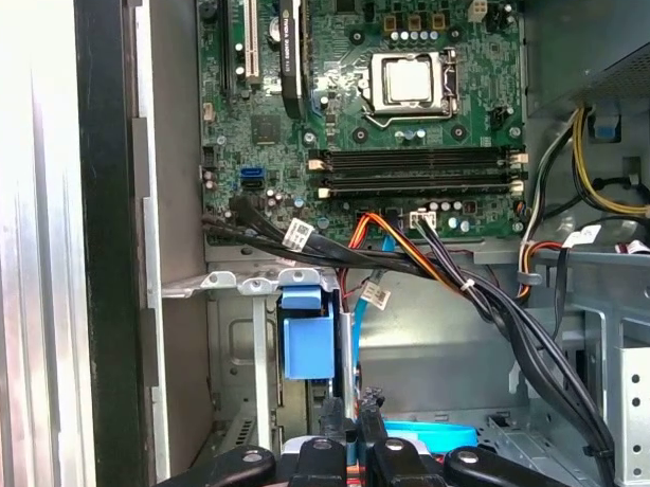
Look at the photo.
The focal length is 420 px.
Prompt: distance the surface at (x=34, y=132) and the surface at (x=566, y=178)
Response: The distance is about 424 millimetres.

Prompt: the depth at the surface at (x=232, y=316)?
Response: The camera is 331 millimetres from the surface at (x=232, y=316).

Prompt: If I'm looking through this camera, how far away is the surface at (x=566, y=178)?
Response: It's 328 millimetres away.

Prompt: Please tell me the depth of the surface at (x=271, y=406) as seen from the camera.
Response: 184 millimetres.

Prompt: Identify the one closer to the camera: the surface at (x=34, y=132) or the surface at (x=458, y=287).
Response: The nearer one is the surface at (x=458, y=287).

Prompt: Please report the distance between the lens and the surface at (x=417, y=378).
Response: 338 millimetres.

Prompt: If you measured straight from the surface at (x=417, y=378) to the surface at (x=232, y=316) with a ruler, what would you get?
Response: Around 158 millimetres.

